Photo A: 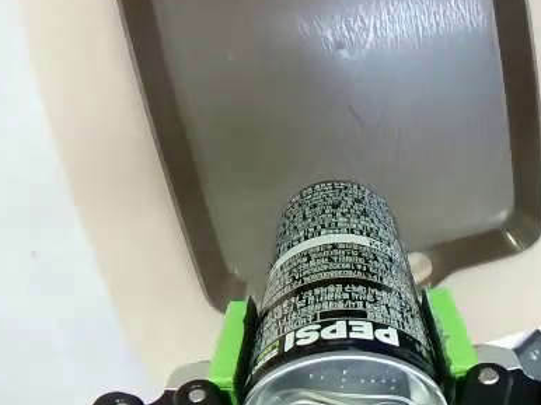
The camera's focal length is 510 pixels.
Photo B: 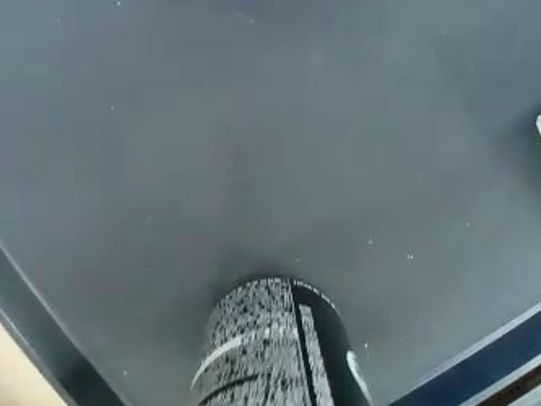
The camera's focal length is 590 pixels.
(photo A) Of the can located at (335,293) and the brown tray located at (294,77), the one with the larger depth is the brown tray.
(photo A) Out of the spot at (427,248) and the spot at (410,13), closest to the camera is the spot at (410,13).
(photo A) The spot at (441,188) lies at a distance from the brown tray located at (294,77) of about 146 mm.
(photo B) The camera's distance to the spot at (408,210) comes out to 211 mm.
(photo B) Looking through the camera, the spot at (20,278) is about 209 mm away.
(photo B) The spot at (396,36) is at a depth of 198 mm.
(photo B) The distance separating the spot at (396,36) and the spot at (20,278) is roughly 164 mm.
